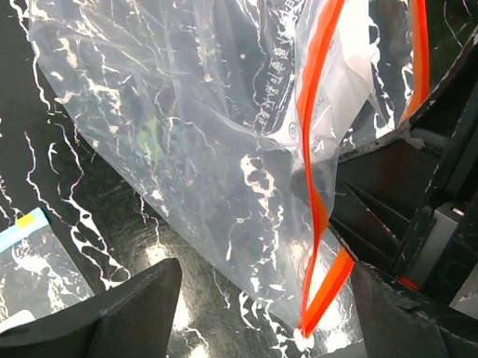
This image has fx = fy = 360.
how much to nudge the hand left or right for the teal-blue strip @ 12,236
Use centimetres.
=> left: 22.9 centimetres
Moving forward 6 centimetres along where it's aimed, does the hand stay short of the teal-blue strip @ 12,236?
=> yes
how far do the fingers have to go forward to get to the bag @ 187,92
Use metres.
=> 0.222 metres
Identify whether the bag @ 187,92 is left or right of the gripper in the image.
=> left
